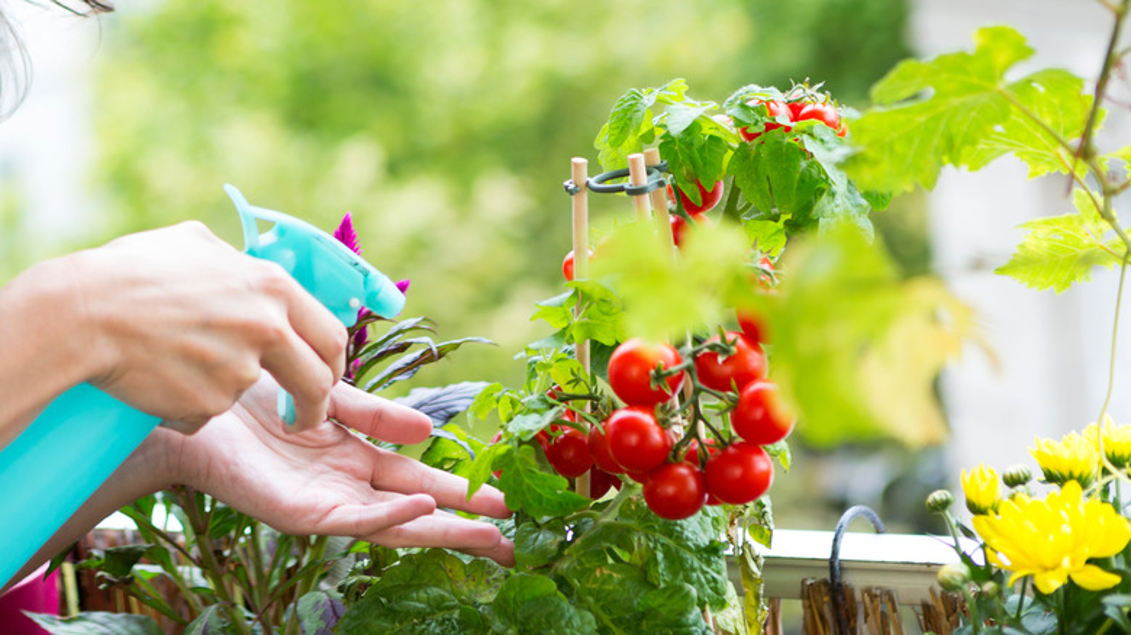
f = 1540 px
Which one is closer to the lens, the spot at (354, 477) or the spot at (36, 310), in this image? spot at (36, 310)
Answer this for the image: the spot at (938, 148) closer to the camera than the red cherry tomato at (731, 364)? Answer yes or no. yes
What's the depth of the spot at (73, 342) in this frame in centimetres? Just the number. 77.1
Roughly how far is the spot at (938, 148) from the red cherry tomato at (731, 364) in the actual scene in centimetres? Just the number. 17.4
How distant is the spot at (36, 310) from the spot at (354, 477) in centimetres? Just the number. 25.5
